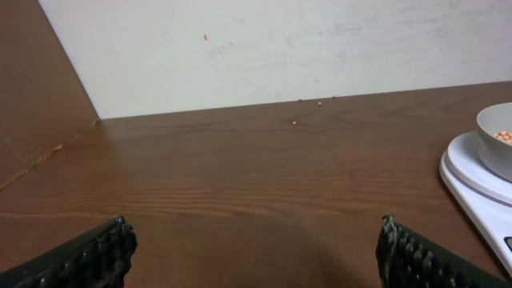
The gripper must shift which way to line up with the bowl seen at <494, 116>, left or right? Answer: right
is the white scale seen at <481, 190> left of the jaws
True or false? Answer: false
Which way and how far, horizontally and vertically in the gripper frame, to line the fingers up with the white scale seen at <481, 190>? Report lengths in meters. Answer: right 0.227 m and down 0.085 m
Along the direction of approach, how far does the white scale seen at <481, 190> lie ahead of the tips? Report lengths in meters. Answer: about 0.144 m
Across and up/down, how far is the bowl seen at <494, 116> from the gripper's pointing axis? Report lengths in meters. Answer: right 0.275 m and down 0.030 m
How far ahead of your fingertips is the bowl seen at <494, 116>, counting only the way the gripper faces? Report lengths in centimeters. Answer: about 21.3 cm
